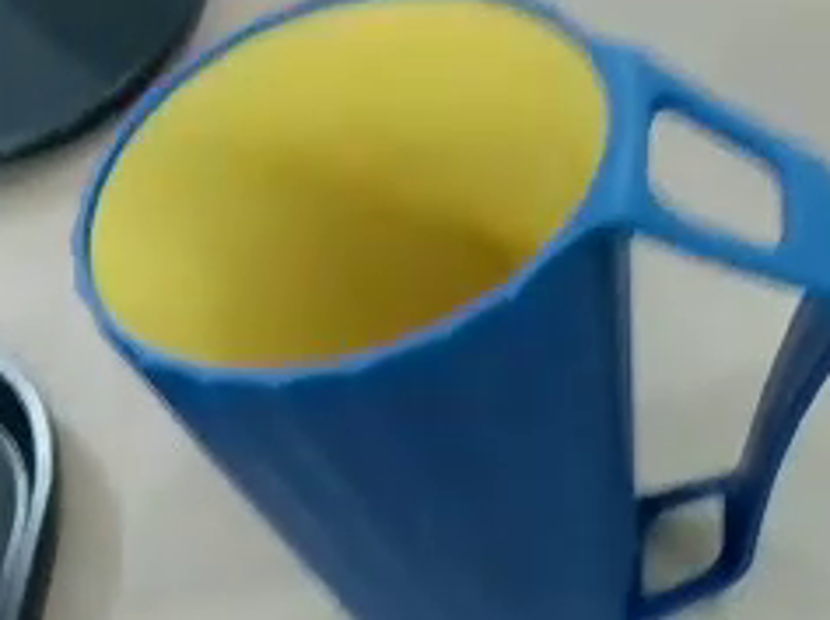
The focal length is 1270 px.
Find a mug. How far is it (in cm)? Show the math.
Location: (348, 243)
Opposite edges: (262, 22), (746, 567)
Apparent span = √((746 - 262)² + (567 - 22)²) = 729 px
Actual span ≈ 12.7 cm
Depth = focal length · actual span / apparent span = 1270 · 12.7 / 729 = 22.1 cm
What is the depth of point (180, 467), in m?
0.290
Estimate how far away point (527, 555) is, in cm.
19.6
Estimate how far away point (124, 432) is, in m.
0.300
